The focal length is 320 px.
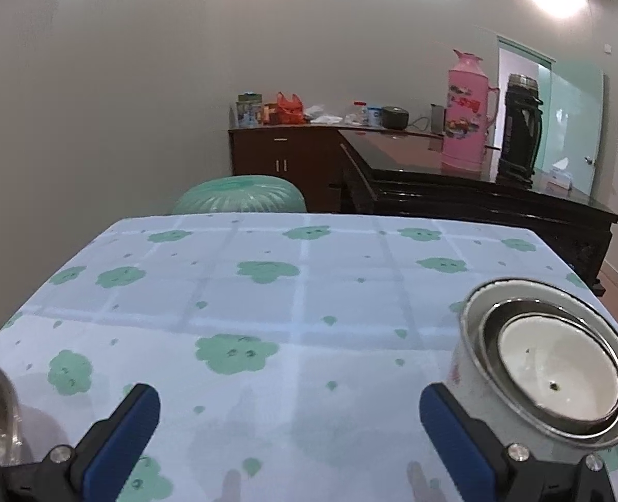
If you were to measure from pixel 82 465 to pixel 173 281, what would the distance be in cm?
29.5

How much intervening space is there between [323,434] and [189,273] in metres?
0.241

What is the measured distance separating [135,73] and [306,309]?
121.1cm

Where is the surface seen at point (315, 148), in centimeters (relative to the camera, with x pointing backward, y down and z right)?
(-247.2, -83.6, 6.0)

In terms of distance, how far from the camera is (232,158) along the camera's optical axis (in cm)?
248.2

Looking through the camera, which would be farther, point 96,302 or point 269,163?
point 269,163

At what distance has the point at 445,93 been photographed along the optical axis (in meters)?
2.527

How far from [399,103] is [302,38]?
3.421 feet

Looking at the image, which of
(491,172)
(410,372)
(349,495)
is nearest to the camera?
(349,495)

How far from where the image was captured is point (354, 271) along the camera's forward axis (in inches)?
13.79

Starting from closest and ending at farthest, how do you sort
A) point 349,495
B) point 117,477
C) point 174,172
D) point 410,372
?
point 117,477
point 349,495
point 410,372
point 174,172

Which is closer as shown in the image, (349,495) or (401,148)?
(349,495)

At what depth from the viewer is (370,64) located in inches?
96.36

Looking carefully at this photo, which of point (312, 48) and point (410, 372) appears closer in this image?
point (410, 372)

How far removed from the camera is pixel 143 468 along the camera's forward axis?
5.51 inches

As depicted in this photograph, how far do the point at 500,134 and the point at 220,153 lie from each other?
2.772m

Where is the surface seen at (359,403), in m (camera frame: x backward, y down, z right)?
(-0.197, 0.103, 0.036)

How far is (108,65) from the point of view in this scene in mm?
769

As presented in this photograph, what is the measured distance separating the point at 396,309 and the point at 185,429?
21.2 centimetres

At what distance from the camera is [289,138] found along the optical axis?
243.7 centimetres

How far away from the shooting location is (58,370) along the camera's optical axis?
0.659ft

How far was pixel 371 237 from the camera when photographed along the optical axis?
0.430 metres

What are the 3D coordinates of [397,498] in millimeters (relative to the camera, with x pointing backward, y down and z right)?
(-133, 137, 54)
